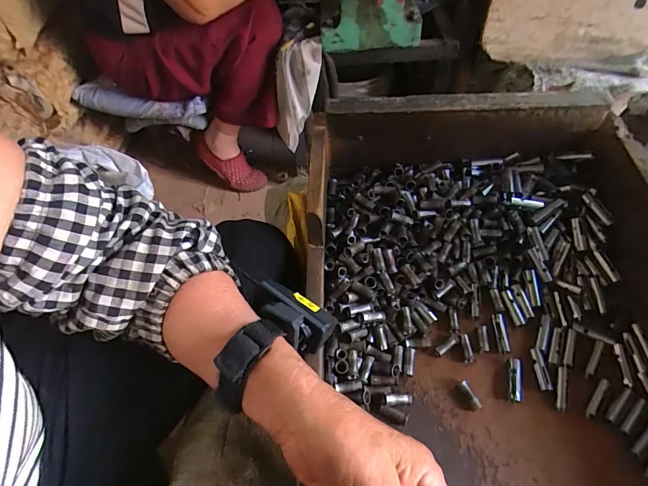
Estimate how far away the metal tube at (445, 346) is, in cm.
35.5
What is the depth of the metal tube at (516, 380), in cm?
33.3
